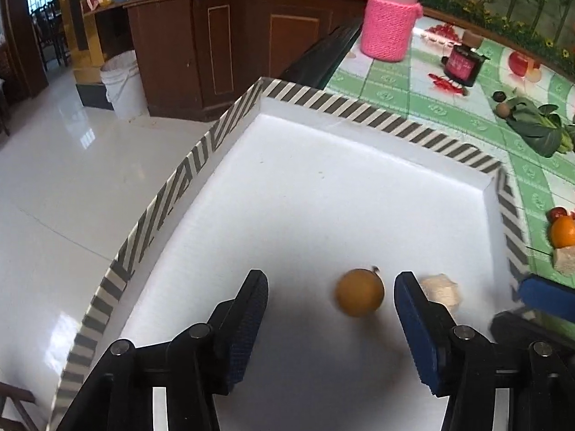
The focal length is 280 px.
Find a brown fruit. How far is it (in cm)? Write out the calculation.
Location: (360, 288)
Edge pixels: (336, 301), (382, 282)
Size in the image = sqrt((382 - 336)^2 + (301 - 282)^2) = 50 px
True size ≈ 2.6 cm
Distance = focal length * true size / size in the image = 280 * 2.6 / 50 = 14.6 cm
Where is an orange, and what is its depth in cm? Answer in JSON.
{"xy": [563, 230], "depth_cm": 19.9}
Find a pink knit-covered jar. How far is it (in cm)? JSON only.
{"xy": [388, 25], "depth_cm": 34.3}
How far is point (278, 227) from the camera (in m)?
0.17
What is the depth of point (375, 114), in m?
0.22
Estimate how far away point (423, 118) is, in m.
0.30
